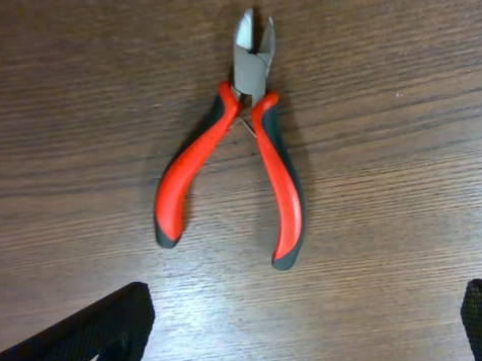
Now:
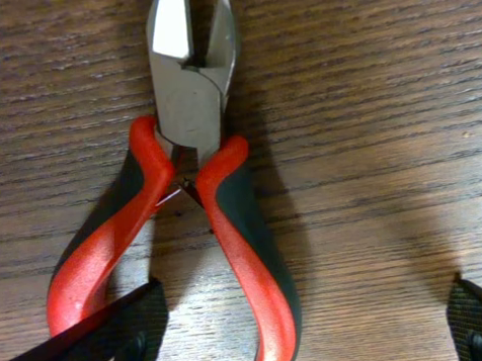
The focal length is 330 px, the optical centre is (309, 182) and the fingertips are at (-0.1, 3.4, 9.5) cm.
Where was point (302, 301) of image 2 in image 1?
[306, 205]
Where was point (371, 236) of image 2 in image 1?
[348, 159]
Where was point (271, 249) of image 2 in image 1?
[288, 161]
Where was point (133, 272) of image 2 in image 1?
[202, 183]
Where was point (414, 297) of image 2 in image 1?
[377, 205]
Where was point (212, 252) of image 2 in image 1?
[251, 170]
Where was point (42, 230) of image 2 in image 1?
[155, 153]
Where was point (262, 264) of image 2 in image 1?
[284, 166]
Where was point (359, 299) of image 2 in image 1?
[343, 206]
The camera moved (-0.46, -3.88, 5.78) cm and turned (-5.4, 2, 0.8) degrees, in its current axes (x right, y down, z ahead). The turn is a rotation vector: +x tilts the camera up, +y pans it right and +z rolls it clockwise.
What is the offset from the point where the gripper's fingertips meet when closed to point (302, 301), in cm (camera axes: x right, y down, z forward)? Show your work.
Match in image 1: (306, 205)
Lens distortion: small
Without the rotation = (306, 205) rotated by (5.4, -2, -0.8) degrees = (295, 174)
Disparity in y = 174 - 301 = -127 px
Pixels from centre = 174 - 182 = -8 px
Depth = (focal length × move down - pixels from centre × move ahead) / disparity = (330 × (-3.88) - (-8) × 5.78) / (-127) = (-1280.4 - (-46.24)) / (-127) = -1234.16 / (-127) = 9.7 cm
Right of the camera = (x - centre x) × depth / focal length = (302 - 309) × 9.7 / 330 = -0.2 cm
Down from the camera = (y - centre y) × depth / focal length = (301 - 182) × 9.7 / 330 = 3.5 cm
Offset = (right, down, depth) - fingertips = (-0.2, 3.5, 9.7) - (-0.1, 3.4, 9.5) = (-0.1, 0.1, 0.2) cm
Between the fingers? yes
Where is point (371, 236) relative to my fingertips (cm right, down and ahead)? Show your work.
Match in image 1: (348, 159)
Lens distortion: small
Without the rotation = (348, 159) rotated by (5.4, -2, -0.8) degrees = (336, 127)
Disparity in y = 127 - 236 = -109 px
Pixels from centre = 127 - 182 = -55 px
Depth = (focal length × move down - pixels from centre × move ahead) / disparity = (330 × (-3.88) - (-55) × 5.78) / (-109) = (-1280.4 - (-317.9)) / (-109) = -962.5 / (-109) = 8.8 cm
Right of the camera = (x - centre x) × depth / focal length = (371 - 309) × 8.8 / 330 = 1.7 cm
Down from the camera = (y - centre y) × depth / focal length = (236 - 182) × 8.8 / 330 = 1.4 cm
Offset = (right, down, depth) - fingertips = (1.7, 1.4, 8.8) - (-0.1, 3.4, 9.5) = (1.8, -2.0, -0.7) cm
Between the fingers? no
